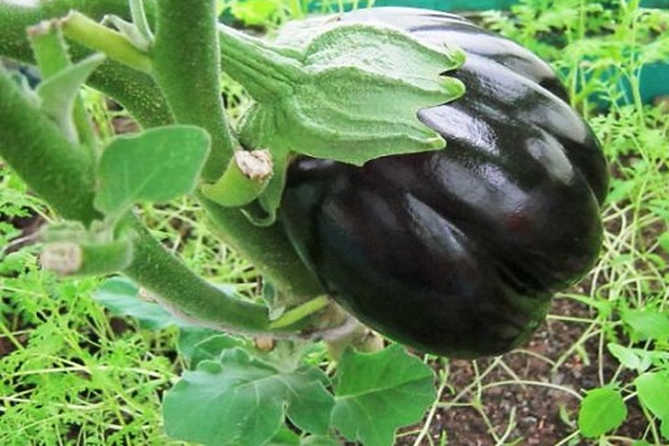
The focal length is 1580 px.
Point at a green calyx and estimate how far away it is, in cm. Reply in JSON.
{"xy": [337, 93], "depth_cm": 51.2}
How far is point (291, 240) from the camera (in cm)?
55.5
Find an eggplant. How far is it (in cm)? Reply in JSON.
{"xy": [458, 205], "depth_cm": 52.8}
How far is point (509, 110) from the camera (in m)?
0.544
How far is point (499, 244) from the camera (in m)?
0.534
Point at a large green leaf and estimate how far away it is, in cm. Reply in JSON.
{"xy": [245, 402], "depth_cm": 57.6}
